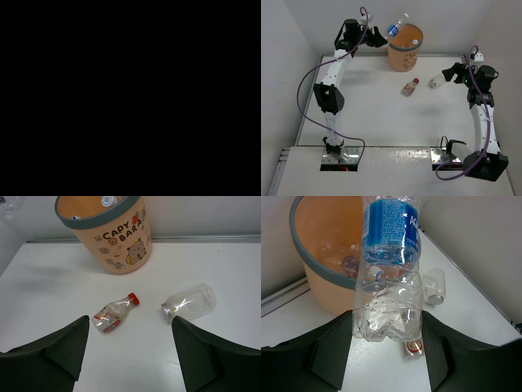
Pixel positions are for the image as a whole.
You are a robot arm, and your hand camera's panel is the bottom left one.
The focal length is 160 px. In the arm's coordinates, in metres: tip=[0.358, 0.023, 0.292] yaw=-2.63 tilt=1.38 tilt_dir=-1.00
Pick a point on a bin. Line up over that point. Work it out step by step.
Bin: pixel (118, 241)
Where the gripper would land: (166, 362)
Offset right in the image ≈ -0.077 m
Offset up in the image ≈ 0.280 m
Image right, in the arm's axes = (cos(yaw), sin(yaw)) = (cos(-2.63), sin(-2.63)) = (-0.872, -0.490)
Image up, in the arm's axes = (-sin(yaw), cos(yaw)) = (0.490, -0.872)
Move = offset right × image right + offset up × image up = -0.077 × (-0.872, -0.490) + 0.280 × (0.490, -0.872) = (0.204, -0.206) m
New position = tip + move = (0.358, 0.023) + (0.204, -0.206) = (0.562, -0.183) m
Distance to move = √(0.204² + (-0.206)²) = 0.290 m
Lined up before moving (within 0.02 m)? 0.290 ≥ 0.02, so no
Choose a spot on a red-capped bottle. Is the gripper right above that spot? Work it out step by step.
Red-capped bottle: pixel (116, 314)
Where the gripper would land: (166, 362)
Offset right in the image ≈ -0.126 m
Offset up in the image ≈ 0.131 m
Image right, in the arm's axes = (cos(yaw), sin(yaw)) = (cos(-2.63), sin(-2.63)) = (-0.872, -0.490)
Image up, in the arm's axes = (-sin(yaw), cos(yaw)) = (0.490, -0.872)
Move = offset right × image right + offset up × image up = -0.126 × (-0.872, -0.490) + 0.131 × (0.490, -0.872) = (0.174, -0.052) m
New position = tip + move = (0.358, 0.023) + (0.174, -0.052) = (0.532, -0.029) m
Distance to move = √(0.174² + (-0.052)²) = 0.182 m
Lined up (within 0.02 m)? 0.182 ≥ 0.02, so no
